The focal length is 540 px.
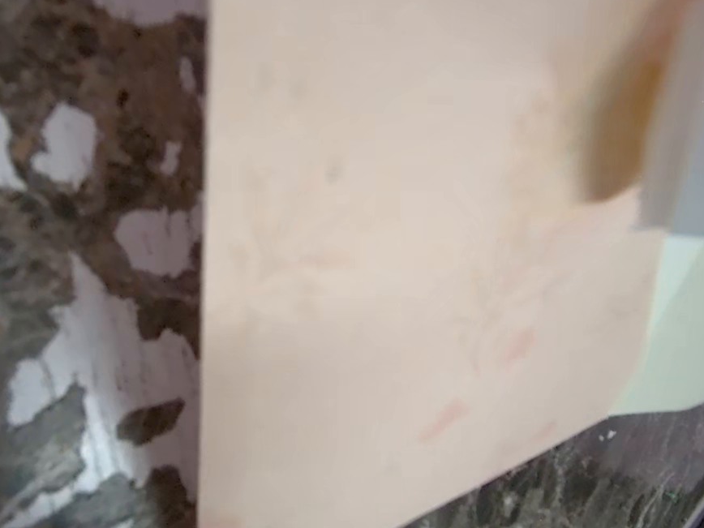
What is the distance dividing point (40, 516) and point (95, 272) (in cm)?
3.2

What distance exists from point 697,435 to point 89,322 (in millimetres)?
317

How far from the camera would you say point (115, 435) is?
0.07m

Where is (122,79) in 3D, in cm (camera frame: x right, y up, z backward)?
(-3.0, 2.3, -6.9)

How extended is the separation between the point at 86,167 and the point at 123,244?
0.01 meters

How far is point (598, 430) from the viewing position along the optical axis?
0.21m

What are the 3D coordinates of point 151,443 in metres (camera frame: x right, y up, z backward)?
(-0.030, -0.025, -0.075)

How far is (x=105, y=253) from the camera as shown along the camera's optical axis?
68mm

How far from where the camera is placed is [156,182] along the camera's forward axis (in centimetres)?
7.3

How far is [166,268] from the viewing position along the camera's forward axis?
0.246ft

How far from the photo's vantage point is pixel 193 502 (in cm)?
8.1

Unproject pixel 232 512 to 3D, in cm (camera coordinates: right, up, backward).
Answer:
(-2.0, -3.9, -8.7)

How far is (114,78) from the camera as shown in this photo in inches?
2.69

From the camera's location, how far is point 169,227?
75 millimetres

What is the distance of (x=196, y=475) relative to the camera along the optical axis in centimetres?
8.1

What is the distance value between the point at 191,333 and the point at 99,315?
15mm
